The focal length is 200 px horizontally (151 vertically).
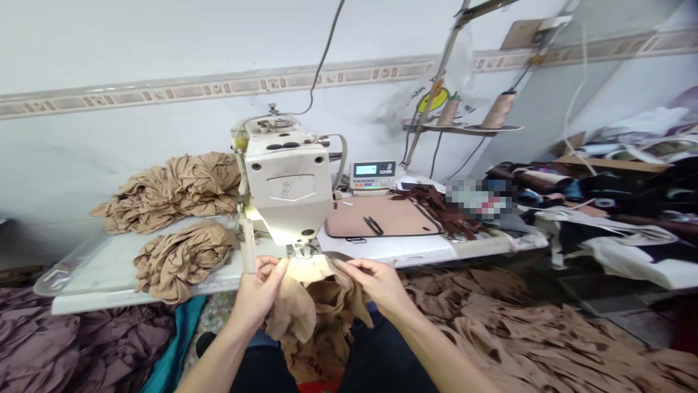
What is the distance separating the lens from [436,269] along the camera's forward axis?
118.6 cm

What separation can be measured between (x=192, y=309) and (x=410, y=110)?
163.0 centimetres

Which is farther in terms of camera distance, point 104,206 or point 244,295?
point 104,206

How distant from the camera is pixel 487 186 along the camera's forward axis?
0.78 m

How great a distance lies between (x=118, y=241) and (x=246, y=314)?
0.57 m

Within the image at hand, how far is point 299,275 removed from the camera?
0.993 feet

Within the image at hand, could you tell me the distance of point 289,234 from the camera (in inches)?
9.89

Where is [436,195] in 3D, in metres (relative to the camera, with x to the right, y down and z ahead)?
(0.275, -0.001, 0.773)

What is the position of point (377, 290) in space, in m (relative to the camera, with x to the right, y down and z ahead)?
(0.040, 0.196, 0.326)

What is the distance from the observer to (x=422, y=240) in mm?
583

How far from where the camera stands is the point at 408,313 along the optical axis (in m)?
0.31

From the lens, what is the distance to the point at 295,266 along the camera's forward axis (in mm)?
317

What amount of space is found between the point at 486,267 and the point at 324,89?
137.3 centimetres

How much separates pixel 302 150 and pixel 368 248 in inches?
17.45

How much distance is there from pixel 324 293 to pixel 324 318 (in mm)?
83

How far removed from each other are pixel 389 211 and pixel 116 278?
2.567ft

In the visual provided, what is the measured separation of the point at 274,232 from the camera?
0.24 m

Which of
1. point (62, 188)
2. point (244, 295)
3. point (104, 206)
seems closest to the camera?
point (244, 295)

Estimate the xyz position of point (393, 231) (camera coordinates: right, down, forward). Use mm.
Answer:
(111, 125, 587)

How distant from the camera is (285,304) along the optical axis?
12.31 inches

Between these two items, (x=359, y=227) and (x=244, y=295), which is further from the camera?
(x=359, y=227)

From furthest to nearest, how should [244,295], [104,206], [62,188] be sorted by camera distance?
1. [62,188]
2. [104,206]
3. [244,295]

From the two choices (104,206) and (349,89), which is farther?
(349,89)
